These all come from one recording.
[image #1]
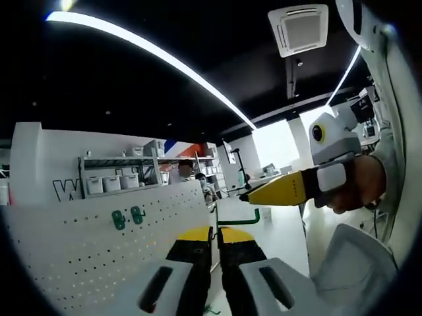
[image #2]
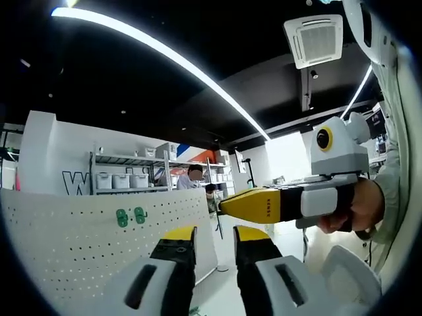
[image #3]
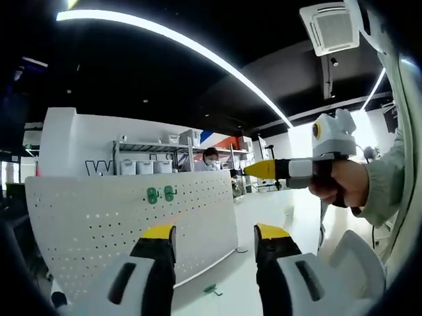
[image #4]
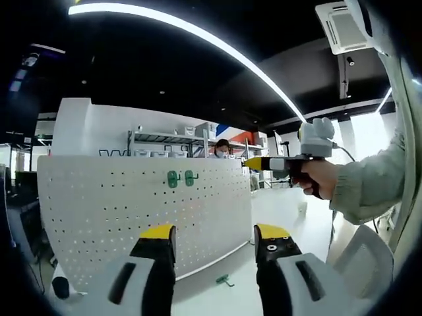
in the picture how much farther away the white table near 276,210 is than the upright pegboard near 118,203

About 2.2 ft

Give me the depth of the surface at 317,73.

About 6.6 ft

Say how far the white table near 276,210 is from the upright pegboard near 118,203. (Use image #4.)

About 3.3 ft

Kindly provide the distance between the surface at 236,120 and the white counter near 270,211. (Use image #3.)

About 12.0 ft

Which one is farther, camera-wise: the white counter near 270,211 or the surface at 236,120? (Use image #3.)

The surface at 236,120

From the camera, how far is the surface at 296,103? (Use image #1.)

About 13.4 ft

